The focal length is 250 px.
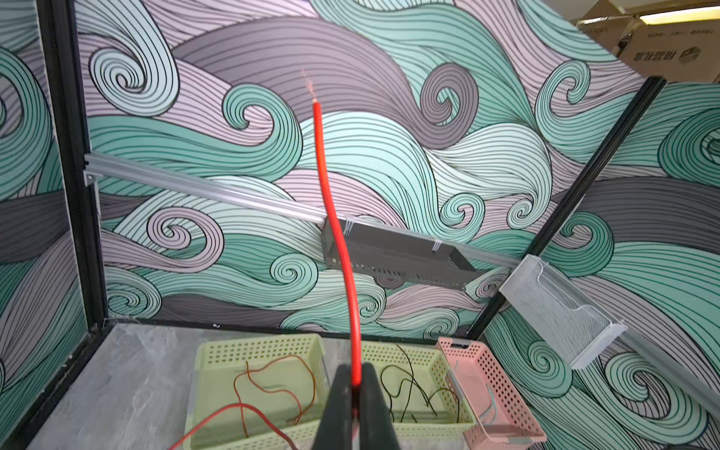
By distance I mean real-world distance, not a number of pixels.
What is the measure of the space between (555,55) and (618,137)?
1.031 ft

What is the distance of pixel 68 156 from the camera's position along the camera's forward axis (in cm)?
46.4

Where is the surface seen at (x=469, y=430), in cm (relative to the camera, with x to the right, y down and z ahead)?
(30.9, 49.9, 67.7)

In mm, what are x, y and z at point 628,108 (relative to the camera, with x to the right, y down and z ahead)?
(744, -313, 686)

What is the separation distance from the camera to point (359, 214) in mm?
684

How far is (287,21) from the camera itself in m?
0.461

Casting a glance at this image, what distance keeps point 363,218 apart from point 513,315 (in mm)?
659

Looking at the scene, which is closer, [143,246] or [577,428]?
[143,246]

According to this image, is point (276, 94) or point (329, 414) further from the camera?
point (276, 94)

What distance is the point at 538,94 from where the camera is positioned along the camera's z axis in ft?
2.051

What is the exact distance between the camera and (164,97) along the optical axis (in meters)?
0.476

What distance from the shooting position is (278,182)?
59.7 centimetres

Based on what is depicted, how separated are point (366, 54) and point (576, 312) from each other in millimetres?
782

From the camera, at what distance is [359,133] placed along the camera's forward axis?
58.1cm

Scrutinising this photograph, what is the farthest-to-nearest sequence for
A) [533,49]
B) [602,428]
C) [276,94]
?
1. [602,428]
2. [533,49]
3. [276,94]

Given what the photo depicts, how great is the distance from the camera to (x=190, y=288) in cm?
68.1

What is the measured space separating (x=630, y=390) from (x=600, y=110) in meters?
0.664
